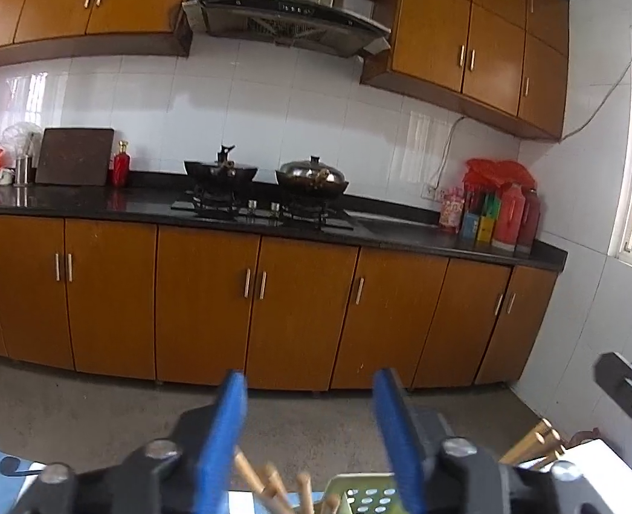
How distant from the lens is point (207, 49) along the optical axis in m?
1.547

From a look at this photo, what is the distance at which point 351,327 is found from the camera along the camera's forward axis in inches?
57.75

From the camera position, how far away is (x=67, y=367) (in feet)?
4.129

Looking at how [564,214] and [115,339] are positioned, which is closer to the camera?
[115,339]

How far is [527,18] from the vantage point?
56.37 inches

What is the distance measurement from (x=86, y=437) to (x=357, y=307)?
45.38 inches

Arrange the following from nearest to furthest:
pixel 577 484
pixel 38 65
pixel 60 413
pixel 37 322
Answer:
pixel 577 484, pixel 60 413, pixel 37 322, pixel 38 65

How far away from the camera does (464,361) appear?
1.660 meters

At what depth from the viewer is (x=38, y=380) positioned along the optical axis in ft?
3.932

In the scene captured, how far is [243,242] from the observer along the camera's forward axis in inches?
50.38

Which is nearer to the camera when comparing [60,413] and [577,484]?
[577,484]

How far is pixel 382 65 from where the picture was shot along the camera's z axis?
1483mm

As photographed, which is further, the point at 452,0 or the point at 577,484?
the point at 452,0

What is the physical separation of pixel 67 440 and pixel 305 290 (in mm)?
1059

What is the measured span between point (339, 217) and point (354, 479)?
144.2 cm

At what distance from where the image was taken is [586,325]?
142.1cm

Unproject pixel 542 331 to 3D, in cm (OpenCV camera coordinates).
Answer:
(122.4, 37.6, 170.1)

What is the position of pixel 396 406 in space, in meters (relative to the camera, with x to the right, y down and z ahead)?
(0.023, 0.041, 0.095)

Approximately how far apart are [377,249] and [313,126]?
75.4 cm

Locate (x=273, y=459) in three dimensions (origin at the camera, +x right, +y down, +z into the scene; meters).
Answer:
(-0.150, 0.707, 1.162)

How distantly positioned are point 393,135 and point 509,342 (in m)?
1.227

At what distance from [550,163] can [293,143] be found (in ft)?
4.693

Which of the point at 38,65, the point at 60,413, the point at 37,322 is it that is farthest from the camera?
the point at 38,65
